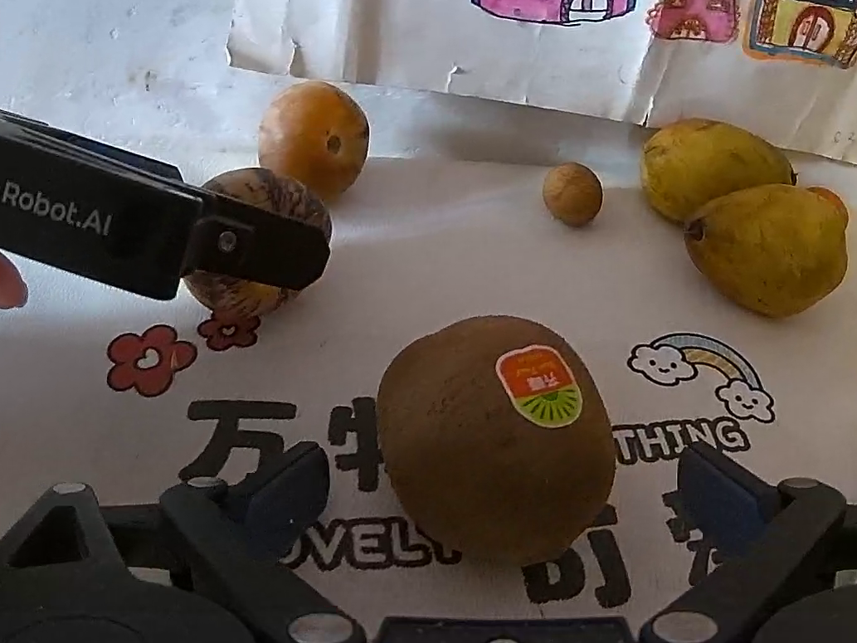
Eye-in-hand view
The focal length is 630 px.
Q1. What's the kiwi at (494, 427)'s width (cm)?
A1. 5.4 cm

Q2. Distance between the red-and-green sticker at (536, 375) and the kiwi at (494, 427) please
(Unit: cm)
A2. 1.5 cm

